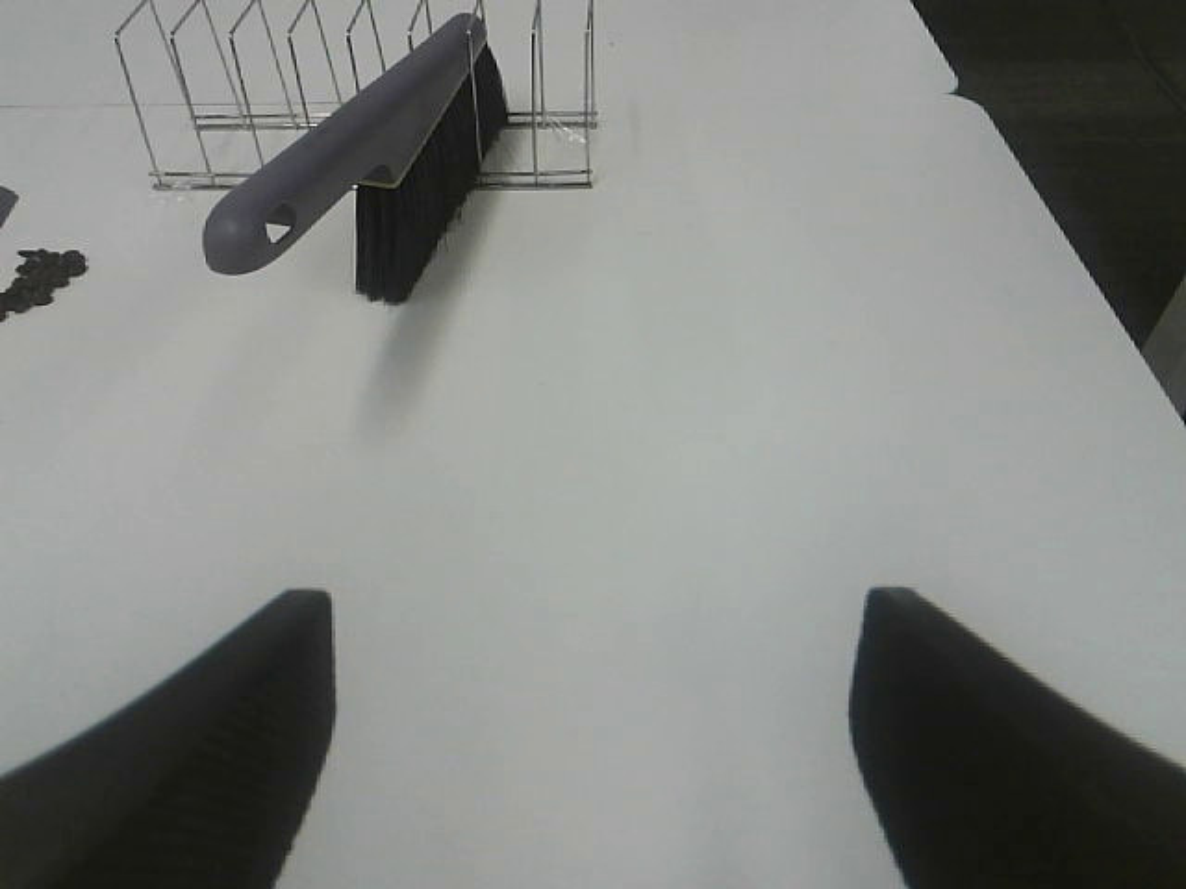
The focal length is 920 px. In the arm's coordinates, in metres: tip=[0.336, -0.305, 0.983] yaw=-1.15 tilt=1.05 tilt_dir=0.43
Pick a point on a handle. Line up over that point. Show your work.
Handle: at (377, 134)
Going straight down, the gripper lands: below the image
Offset right in the image ≈ -0.104 m
Offset up in the image ≈ 0.355 m
Image right, in the arm's axes = (cos(yaw), sin(yaw)) = (cos(-1.15), sin(-1.15)) = (0.408, -0.913)
Image up, in the arm's axes = (-sin(yaw), cos(yaw)) = (0.913, 0.408)
Move = offset right × image right + offset up × image up = -0.104 × (0.408, -0.913) + 0.355 × (0.913, 0.408) = (0.282, 0.240) m
Goal = tip + move = (0.336, -0.305) + (0.282, 0.240) = (0.618, -0.065) m
Length of the move = √(0.282² + 0.240²) = 0.370 m
Lined up to begin with (within 0.02 m)? 0.370 ≥ 0.02, so no
